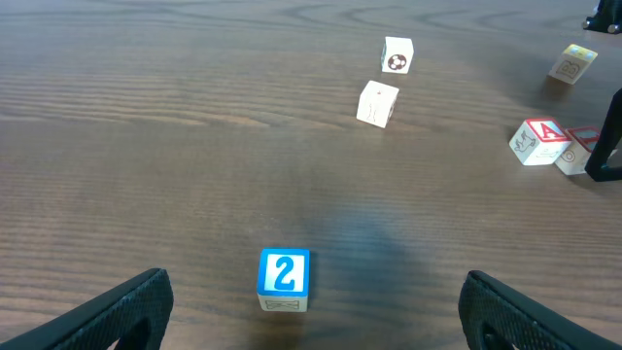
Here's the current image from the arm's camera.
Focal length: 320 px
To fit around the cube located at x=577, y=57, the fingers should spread 3.2 centimetres.
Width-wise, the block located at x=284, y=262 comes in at 2.9 centimetres.
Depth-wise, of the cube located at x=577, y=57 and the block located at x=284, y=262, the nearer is the block.
